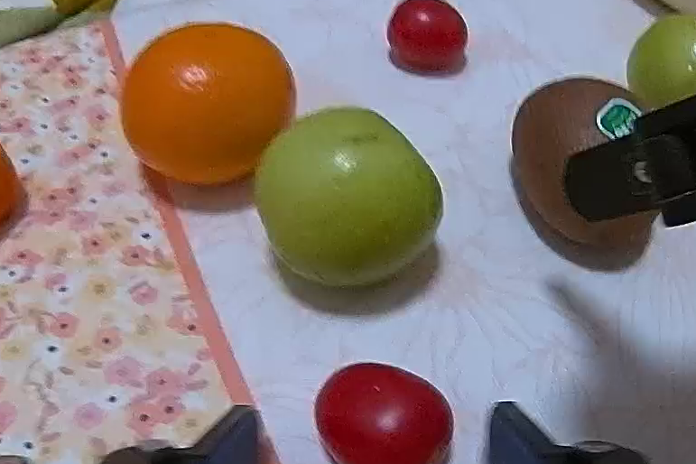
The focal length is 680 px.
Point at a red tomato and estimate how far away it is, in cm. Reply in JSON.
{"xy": [384, 426], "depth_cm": 15.6}
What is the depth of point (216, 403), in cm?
17.9
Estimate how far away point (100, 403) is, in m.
0.175
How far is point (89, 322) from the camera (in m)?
0.190
